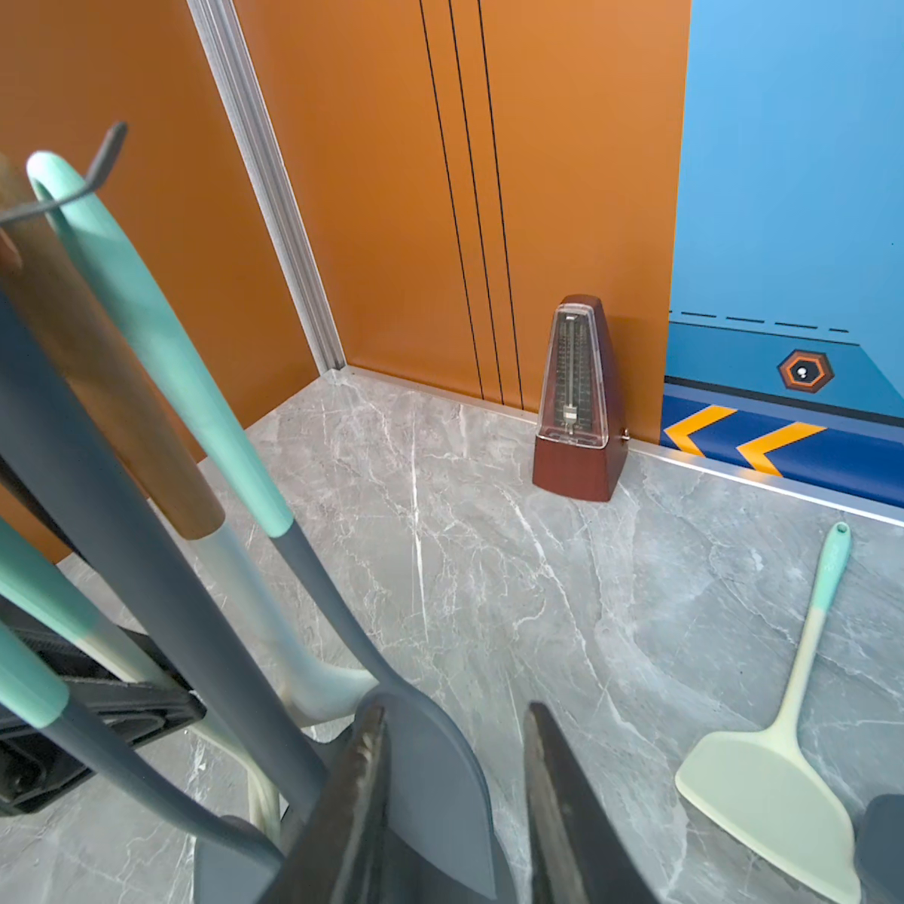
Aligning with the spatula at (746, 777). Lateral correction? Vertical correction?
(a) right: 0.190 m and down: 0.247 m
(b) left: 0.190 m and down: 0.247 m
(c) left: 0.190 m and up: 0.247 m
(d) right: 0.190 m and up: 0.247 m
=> (a) right: 0.190 m and down: 0.247 m
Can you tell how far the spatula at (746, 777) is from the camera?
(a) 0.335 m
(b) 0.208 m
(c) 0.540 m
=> (a) 0.335 m
